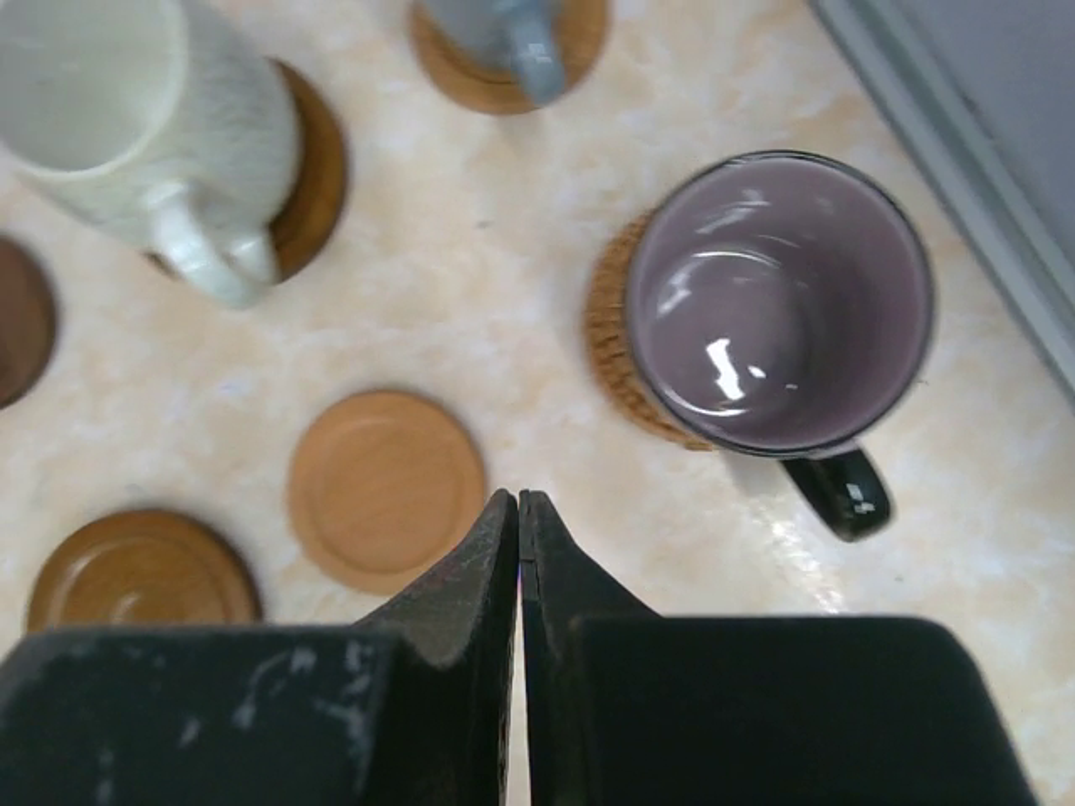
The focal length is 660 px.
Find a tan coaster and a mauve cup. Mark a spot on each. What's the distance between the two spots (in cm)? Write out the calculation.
Tan coaster: at (387, 487), depth ≈ 29.0 cm
Mauve cup: at (781, 281), depth ≈ 24.3 cm
Gap across the image ≈ 17.7 cm
Depth gap = 29.0 - 24.3 = 4.7 cm
Straight-line distance = √(gap across the image² + depth gap²) = √(17.7² + 4.7²) = 18.3 cm
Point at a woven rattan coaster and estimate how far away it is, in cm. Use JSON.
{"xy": [613, 368], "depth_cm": 28.2}
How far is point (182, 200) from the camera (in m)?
0.220
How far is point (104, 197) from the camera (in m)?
0.218
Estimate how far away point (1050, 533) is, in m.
0.268
